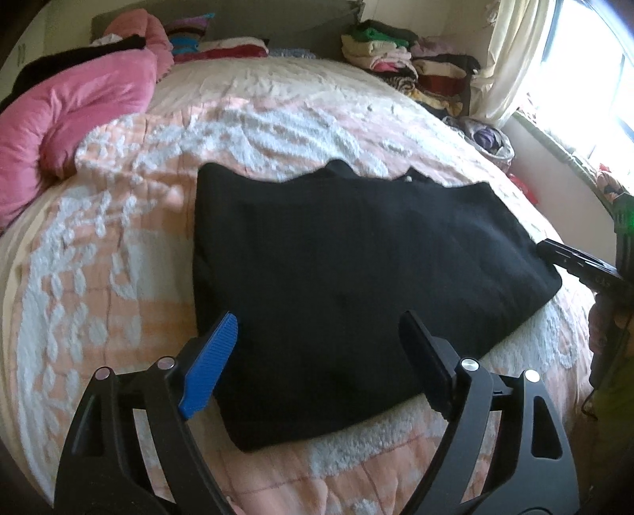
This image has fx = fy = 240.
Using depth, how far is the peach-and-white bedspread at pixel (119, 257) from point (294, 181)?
186 millimeters
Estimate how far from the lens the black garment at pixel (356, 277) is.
178 millimeters
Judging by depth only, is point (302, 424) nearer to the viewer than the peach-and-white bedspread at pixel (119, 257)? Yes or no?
yes
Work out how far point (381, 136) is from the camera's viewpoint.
438 millimeters
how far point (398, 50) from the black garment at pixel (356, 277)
1709 millimeters
